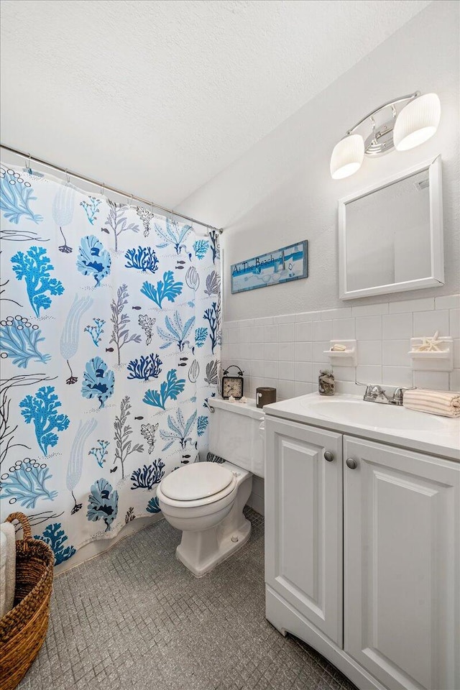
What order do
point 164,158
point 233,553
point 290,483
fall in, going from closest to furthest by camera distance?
point 290,483 < point 233,553 < point 164,158

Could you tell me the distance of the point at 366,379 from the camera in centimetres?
122

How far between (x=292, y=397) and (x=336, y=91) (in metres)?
1.62

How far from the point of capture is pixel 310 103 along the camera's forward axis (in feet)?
4.76

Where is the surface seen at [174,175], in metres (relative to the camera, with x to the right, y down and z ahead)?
(-0.43, -1.30, 2.01)

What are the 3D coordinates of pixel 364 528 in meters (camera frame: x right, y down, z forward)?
(0.39, 0.53, 0.76)

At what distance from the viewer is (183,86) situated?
4.45 feet

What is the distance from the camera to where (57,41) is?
3.77ft

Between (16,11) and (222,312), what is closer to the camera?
(16,11)

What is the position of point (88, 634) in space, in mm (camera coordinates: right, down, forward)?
(-551, 1128, 1027)

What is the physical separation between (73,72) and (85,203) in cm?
58

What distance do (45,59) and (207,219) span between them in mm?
1151

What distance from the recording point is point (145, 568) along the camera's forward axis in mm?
1326

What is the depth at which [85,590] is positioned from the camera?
3.99ft

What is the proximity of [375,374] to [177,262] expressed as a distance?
1.32m

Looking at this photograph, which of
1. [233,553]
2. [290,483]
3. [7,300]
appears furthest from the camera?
[233,553]

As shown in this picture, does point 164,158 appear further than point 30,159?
Yes

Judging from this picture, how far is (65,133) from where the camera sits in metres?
1.62

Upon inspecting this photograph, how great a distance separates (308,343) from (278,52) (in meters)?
1.38

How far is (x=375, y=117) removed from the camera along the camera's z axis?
46.9 inches

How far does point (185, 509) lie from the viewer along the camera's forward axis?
1182 millimetres

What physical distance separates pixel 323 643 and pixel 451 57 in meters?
2.17

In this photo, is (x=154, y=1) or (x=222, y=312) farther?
(x=222, y=312)
